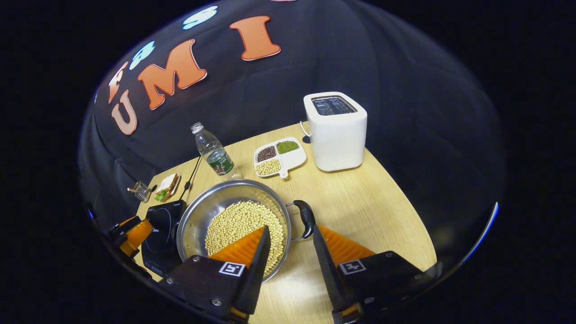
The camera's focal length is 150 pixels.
1. From the camera, how far is point (296, 221)? [centimetres] Digits only.
28.1
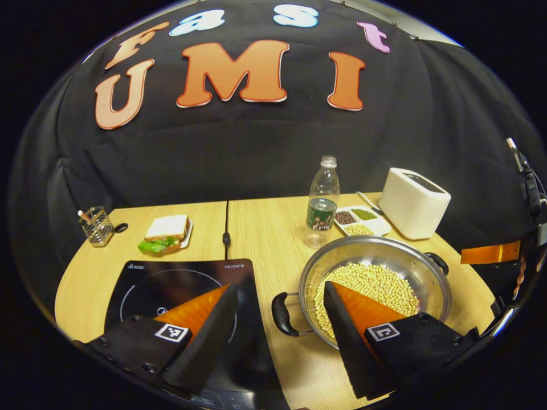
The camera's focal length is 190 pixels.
2. From the camera, how far is point (310, 78)? [centimetres] Digits only.
45.1
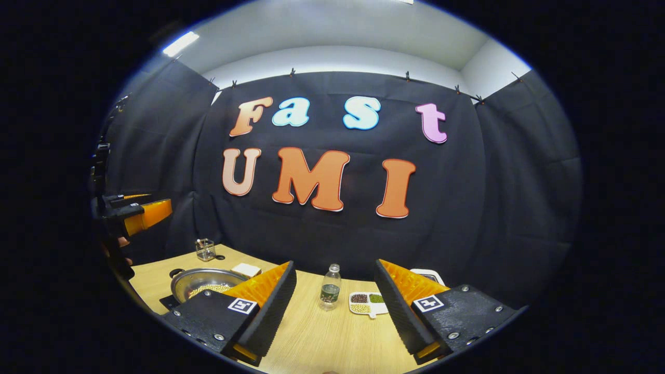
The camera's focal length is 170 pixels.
3. From the camera, how far is the divided dish at (366, 303)? [centimetres] Digits only.
47.4
